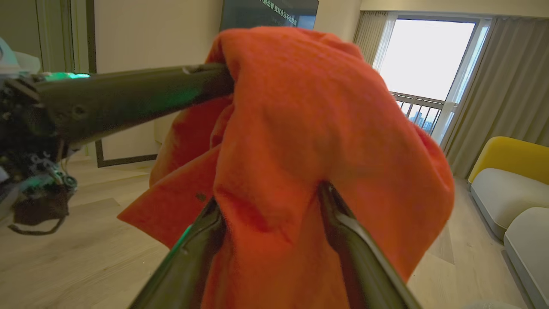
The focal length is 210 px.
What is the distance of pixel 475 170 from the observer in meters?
2.273

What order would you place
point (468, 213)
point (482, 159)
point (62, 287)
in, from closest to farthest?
1. point (62, 287)
2. point (468, 213)
3. point (482, 159)

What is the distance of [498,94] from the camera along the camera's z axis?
257.6 centimetres

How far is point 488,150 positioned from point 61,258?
330.8cm

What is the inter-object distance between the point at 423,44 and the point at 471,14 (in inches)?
23.56

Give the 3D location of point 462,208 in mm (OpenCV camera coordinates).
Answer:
(1618, 464, 1790)

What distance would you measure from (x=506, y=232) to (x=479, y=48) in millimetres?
2703

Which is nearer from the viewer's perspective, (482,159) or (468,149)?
(482,159)

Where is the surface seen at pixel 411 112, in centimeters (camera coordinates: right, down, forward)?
(209.6, -63.3, 322.2)

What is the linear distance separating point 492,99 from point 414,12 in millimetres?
1554

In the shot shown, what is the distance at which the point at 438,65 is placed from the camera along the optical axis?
298.4 centimetres

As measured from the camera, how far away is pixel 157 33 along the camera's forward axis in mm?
1237

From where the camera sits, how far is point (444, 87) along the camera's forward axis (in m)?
2.984

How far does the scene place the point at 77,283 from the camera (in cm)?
60.5

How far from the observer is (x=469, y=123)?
2795 millimetres

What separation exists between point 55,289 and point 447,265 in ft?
5.091

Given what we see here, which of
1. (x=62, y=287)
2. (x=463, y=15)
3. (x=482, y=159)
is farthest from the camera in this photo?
(x=463, y=15)

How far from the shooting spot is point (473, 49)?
2.723 metres

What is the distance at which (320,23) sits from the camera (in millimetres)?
2530

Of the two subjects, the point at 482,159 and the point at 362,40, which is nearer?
the point at 482,159

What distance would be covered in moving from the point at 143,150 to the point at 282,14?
1.598 meters

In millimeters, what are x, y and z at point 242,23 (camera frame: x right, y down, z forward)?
(-231, -970, 1576)

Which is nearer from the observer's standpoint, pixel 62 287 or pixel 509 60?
pixel 62 287
